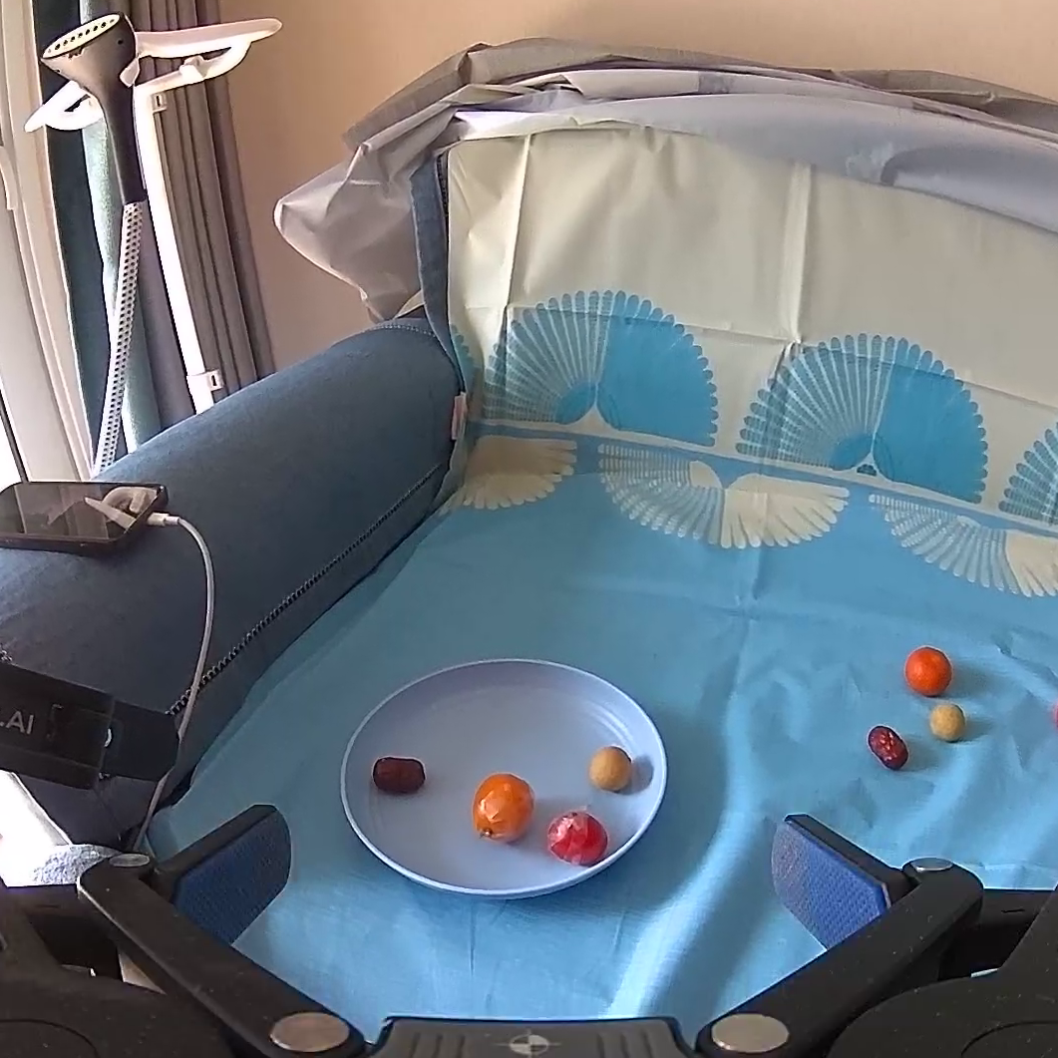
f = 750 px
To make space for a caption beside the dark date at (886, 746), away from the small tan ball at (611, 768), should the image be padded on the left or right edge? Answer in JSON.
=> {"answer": "right"}
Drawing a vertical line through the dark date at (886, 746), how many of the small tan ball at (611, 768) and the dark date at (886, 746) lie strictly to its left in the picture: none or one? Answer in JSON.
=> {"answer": "one"}
